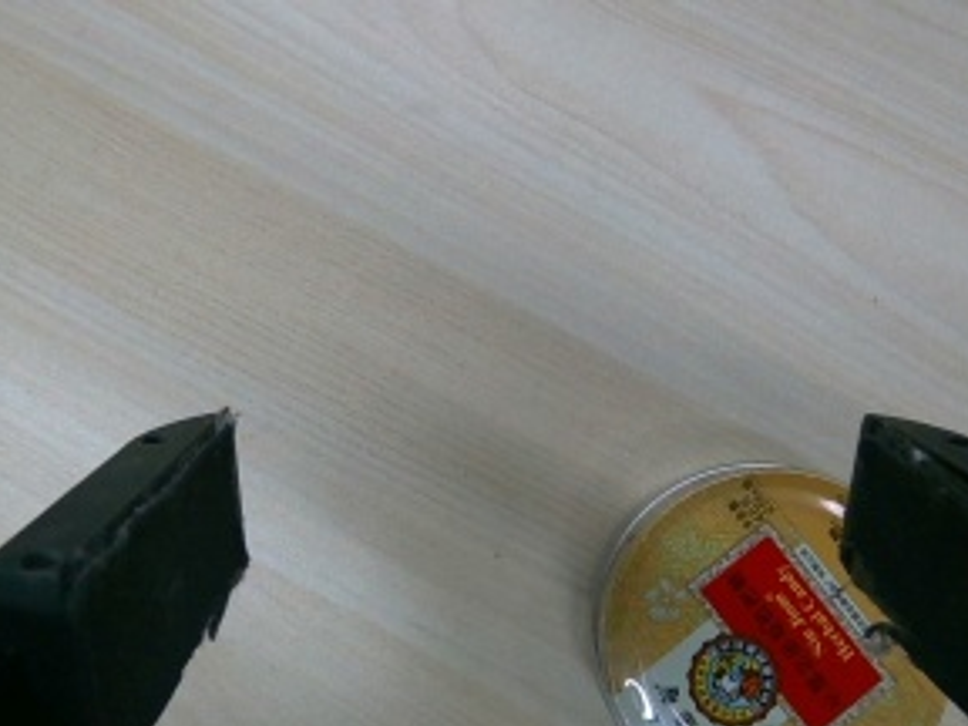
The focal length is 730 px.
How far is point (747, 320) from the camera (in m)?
0.17
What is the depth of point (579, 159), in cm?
17.6
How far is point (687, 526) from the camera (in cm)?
14.5
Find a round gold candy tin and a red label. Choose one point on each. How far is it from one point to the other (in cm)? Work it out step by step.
Round gold candy tin: at (781, 714), depth ≈ 14.3 cm
Red label: at (761, 596), depth ≈ 14.5 cm
Gap across the image ≈ 2.3 cm
Depth gap = 14.5 - 14.3 = 0.2 cm
Distance = sqrt(gap across the image^2 + depth gap^2) = sqrt(2.3^2 + 0.2^2) = 2.3 cm
